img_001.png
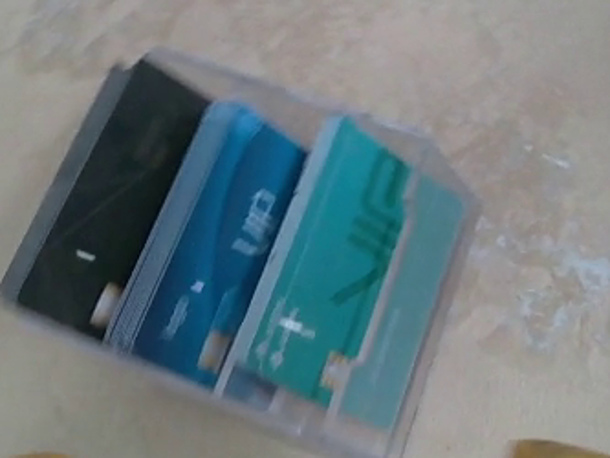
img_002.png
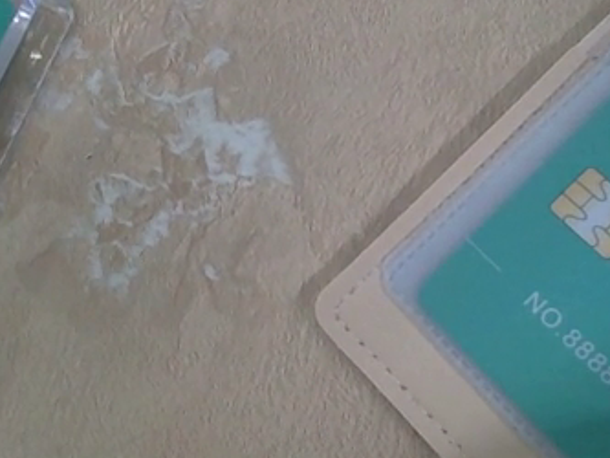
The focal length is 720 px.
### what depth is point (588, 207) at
around 10.7 centimetres

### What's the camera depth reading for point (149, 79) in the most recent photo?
around 13.5 centimetres

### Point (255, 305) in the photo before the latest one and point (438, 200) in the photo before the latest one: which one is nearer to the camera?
point (255, 305) in the photo before the latest one

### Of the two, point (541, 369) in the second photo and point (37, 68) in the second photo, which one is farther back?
point (37, 68) in the second photo

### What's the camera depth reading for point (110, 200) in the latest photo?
around 13.2 centimetres

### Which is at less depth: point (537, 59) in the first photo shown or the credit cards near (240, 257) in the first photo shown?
the credit cards near (240, 257) in the first photo shown

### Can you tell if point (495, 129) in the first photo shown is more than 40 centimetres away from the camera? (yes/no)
no

